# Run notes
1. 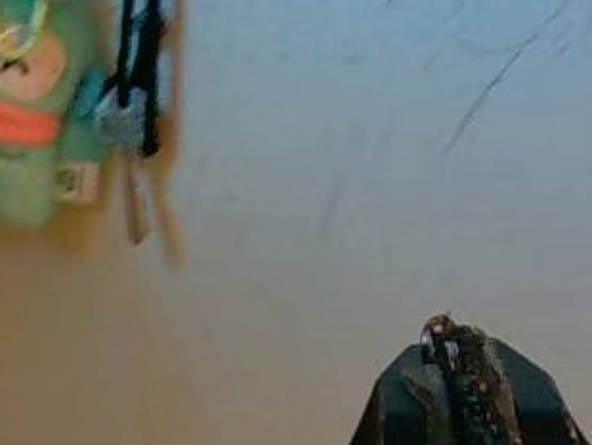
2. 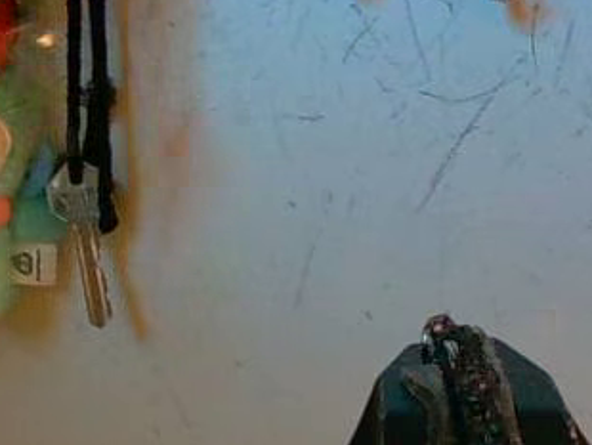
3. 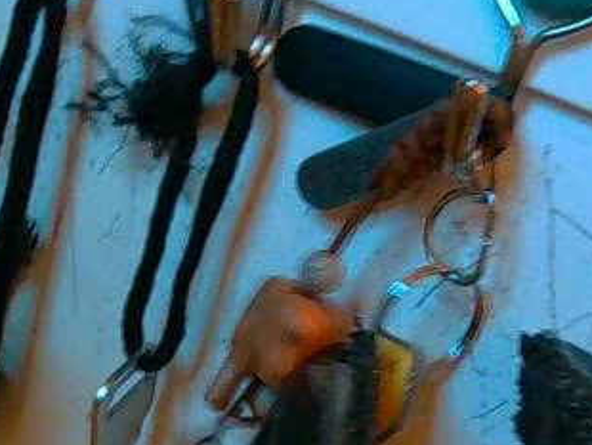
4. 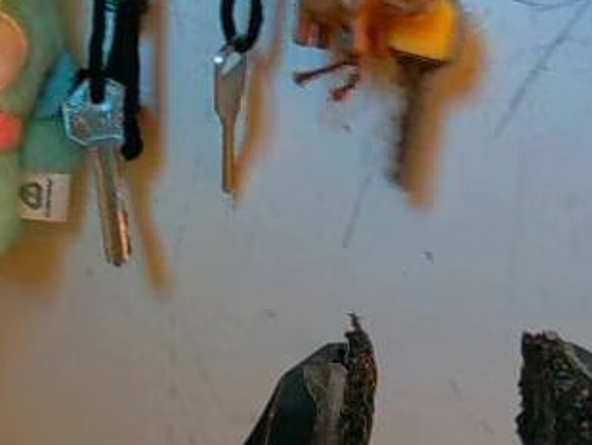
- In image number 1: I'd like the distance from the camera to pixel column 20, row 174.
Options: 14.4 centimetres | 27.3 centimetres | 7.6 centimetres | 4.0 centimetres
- 27.3 centimetres
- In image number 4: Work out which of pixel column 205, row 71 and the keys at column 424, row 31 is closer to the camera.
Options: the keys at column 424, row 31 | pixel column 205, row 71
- the keys at column 424, row 31
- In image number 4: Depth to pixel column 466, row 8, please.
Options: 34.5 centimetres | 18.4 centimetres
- 18.4 centimetres
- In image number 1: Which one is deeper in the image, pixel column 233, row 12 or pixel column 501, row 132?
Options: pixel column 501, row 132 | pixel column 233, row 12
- pixel column 233, row 12
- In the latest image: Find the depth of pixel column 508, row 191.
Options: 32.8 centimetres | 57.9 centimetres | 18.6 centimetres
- 18.6 centimetres
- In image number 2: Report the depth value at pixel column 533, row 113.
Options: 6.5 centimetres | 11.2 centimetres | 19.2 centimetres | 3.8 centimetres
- 19.2 centimetres
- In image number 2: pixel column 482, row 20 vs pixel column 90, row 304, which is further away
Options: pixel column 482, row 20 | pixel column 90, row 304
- pixel column 90, row 304
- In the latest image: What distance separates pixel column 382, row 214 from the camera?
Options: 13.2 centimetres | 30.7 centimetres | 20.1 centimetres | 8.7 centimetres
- 20.1 centimetres
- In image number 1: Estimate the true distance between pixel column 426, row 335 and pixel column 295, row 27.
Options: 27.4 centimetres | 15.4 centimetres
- 15.4 centimetres
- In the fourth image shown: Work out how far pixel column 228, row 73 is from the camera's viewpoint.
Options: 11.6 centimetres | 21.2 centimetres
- 21.2 centimetres
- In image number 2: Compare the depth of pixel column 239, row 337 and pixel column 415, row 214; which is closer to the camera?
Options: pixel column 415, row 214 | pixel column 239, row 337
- pixel column 415, row 214
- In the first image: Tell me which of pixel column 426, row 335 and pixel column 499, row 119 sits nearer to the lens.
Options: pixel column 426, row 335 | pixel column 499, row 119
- pixel column 426, row 335
